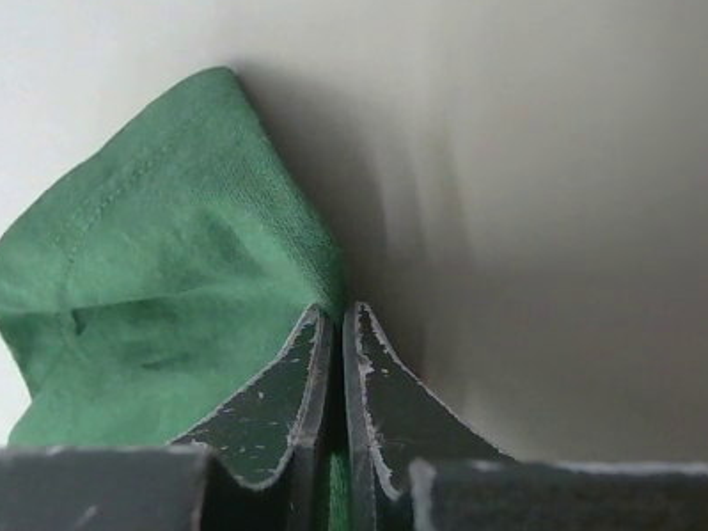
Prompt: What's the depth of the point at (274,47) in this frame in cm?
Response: About 16.7 cm

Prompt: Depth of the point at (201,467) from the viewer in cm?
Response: About 3.5 cm

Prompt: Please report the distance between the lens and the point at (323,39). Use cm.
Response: About 15.5 cm

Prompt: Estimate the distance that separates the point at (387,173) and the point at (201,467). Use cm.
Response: About 11.7 cm

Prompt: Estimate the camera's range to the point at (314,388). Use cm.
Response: About 9.8 cm

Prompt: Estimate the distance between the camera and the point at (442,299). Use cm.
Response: About 14.1 cm

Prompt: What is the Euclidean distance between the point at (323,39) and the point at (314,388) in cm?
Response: About 8.9 cm

